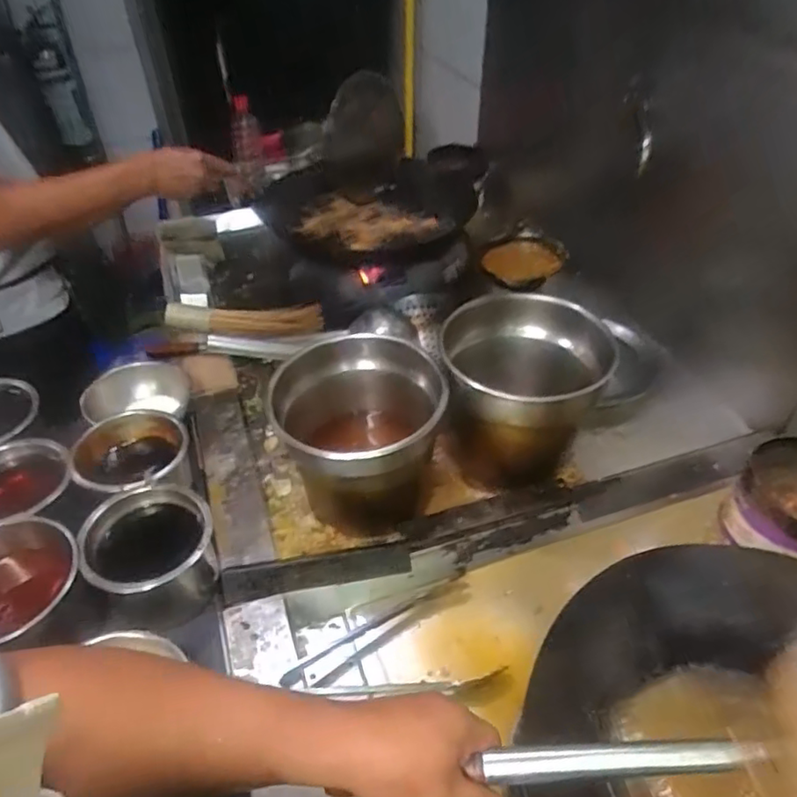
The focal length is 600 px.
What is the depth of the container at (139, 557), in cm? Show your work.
Endpoints: (148, 486), (148, 628)
True size ≈ 18.1 cm
Apparent size = 628 − 486 = 142 px
Depth = focal length × true size / apparent size = 600 × 18.1 / 142 = 76.5 cm
